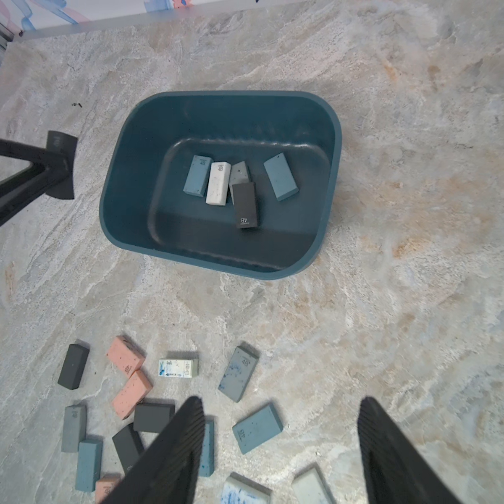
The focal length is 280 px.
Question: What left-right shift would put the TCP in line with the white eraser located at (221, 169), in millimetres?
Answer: Left by 73 millimetres.

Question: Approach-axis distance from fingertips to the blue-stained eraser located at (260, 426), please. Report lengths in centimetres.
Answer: 10.8 centimetres.

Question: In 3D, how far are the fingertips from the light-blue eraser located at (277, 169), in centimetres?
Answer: 25.3 centimetres.

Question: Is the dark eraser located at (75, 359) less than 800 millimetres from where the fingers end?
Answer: Yes.

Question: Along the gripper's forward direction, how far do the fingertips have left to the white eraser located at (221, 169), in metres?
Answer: 0.262 metres.

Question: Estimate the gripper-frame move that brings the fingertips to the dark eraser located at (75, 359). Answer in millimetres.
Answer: Left by 251 millimetres, down by 172 millimetres, forward by 186 millimetres.

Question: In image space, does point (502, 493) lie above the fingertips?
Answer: No.

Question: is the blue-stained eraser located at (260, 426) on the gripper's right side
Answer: No.

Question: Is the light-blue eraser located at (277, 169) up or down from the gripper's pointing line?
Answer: Up.

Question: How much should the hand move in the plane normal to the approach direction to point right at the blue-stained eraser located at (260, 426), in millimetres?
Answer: Left by 23 millimetres, down by 168 millimetres.

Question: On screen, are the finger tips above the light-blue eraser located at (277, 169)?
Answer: No.

